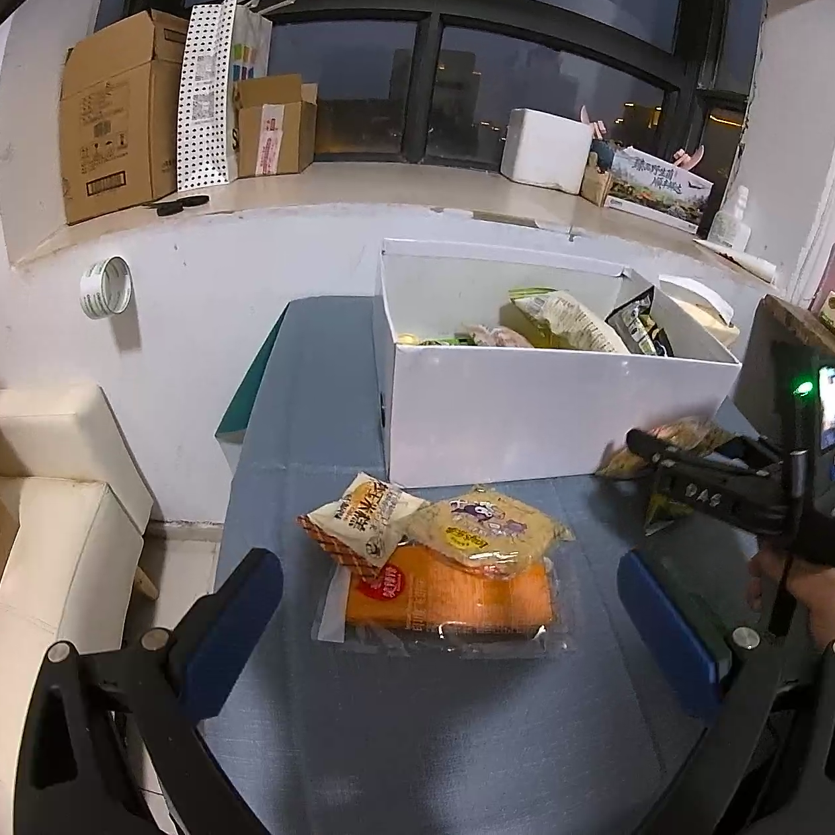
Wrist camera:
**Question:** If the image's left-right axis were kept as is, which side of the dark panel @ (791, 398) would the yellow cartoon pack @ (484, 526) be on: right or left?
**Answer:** left

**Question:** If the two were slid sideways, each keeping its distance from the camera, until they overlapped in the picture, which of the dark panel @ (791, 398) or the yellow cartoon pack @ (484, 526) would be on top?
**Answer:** the dark panel

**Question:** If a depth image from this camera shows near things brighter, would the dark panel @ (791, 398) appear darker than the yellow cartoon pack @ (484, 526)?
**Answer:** no

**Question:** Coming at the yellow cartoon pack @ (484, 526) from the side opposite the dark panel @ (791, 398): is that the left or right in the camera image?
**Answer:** left

